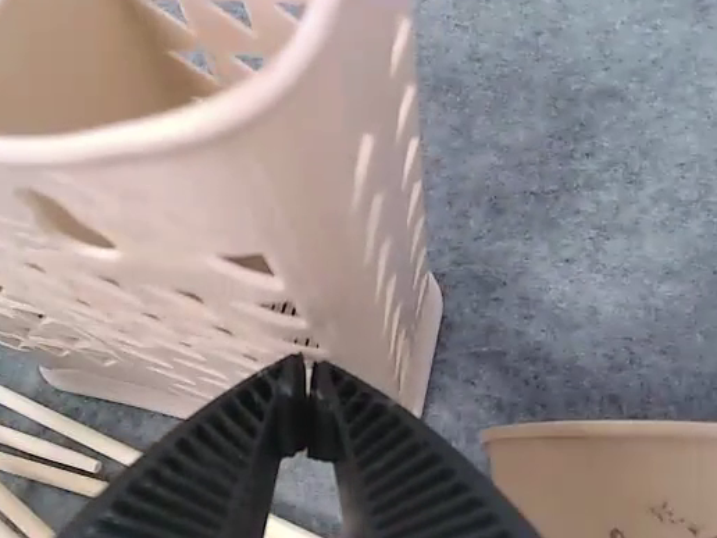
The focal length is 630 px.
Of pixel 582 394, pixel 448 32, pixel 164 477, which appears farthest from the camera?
pixel 448 32

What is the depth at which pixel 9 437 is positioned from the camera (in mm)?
223

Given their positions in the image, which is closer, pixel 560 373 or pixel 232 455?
pixel 232 455

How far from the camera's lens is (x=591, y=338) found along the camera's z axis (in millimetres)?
206

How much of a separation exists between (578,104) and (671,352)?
0.329ft

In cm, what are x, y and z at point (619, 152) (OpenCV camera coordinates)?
(9.4, -4.2, 23.4)

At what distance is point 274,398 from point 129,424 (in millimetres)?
128

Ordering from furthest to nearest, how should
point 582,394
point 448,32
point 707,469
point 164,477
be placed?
point 448,32 → point 582,394 → point 707,469 → point 164,477

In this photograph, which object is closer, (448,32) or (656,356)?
(656,356)

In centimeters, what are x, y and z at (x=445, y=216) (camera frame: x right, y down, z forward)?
(3.2, -2.0, 23.5)

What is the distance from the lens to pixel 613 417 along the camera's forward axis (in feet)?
0.640

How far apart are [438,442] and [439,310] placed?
0.114 metres

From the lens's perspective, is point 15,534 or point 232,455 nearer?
point 232,455

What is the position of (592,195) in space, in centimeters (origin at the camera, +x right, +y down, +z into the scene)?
(8.3, -2.6, 22.8)

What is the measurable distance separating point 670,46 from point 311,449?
0.218m

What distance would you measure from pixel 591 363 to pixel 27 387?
0.201 metres

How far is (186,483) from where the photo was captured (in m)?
0.093

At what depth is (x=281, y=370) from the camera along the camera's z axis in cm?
12.5

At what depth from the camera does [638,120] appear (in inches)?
9.38

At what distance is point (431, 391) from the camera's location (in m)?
0.207

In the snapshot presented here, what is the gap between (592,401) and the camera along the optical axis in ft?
0.649

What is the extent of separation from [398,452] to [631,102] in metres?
0.194

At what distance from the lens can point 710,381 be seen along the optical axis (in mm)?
195
